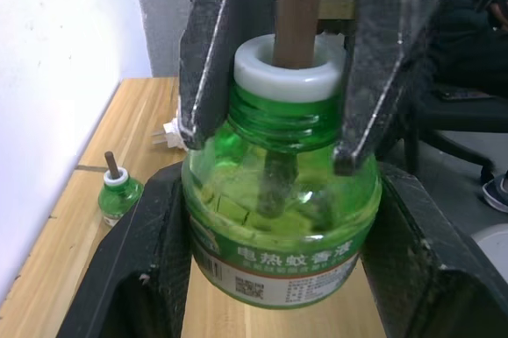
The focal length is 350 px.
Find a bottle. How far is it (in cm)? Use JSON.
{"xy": [281, 225], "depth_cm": 6.2}
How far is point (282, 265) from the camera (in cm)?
6.3
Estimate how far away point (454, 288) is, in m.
0.06
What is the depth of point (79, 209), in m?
0.34
